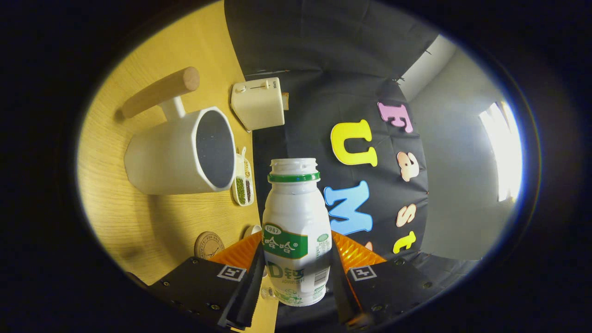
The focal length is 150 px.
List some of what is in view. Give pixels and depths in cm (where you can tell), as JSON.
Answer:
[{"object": "small white bottle", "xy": [296, 222], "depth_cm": 9.3}, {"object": "wooden table", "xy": [152, 231]}, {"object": "cream toaster-like box", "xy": [258, 102], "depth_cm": 39.2}, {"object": "round cork coaster", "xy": [209, 245], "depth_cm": 18.6}, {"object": "wooden handle", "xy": [159, 91]}, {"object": "white cup", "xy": [182, 152], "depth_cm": 7.6}]

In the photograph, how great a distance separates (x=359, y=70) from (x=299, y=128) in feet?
2.29

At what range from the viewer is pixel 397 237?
2.531 feet

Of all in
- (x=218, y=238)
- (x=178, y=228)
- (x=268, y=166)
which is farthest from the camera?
(x=268, y=166)

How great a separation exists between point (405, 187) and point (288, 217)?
98.9 centimetres

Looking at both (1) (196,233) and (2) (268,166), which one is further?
(2) (268,166)

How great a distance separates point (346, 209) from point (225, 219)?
0.63m

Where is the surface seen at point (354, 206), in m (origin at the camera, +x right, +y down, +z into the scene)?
(0.304, 0.209, 0.755)

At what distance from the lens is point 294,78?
2.494 feet

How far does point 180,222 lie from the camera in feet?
0.48

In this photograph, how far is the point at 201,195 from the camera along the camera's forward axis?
8.68 inches

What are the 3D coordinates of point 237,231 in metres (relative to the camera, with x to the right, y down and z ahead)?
(-0.147, 0.165, 0.324)

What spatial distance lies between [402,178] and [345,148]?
1.468ft

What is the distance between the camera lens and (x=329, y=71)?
2.550 ft

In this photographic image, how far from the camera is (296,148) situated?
0.75 meters

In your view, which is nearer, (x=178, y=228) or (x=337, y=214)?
(x=178, y=228)

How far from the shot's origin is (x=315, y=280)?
97mm

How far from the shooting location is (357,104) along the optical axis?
793 millimetres
